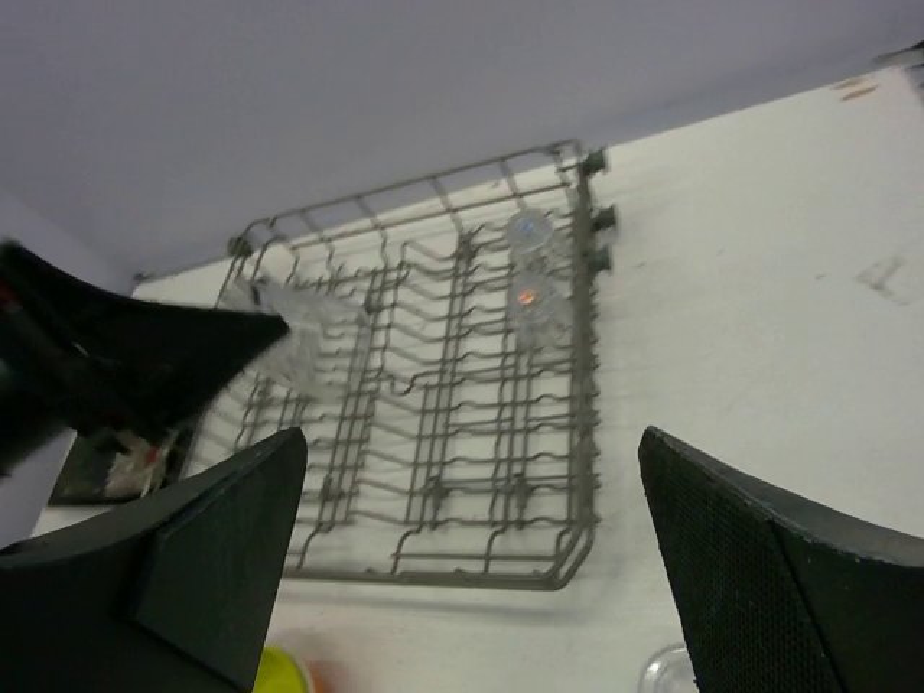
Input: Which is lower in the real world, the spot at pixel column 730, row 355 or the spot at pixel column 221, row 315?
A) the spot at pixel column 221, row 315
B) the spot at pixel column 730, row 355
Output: B
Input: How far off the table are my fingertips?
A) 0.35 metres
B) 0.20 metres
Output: A
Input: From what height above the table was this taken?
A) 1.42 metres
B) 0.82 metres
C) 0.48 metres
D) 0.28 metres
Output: C
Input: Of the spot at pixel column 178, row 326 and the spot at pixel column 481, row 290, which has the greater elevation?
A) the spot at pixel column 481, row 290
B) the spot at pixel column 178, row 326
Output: B
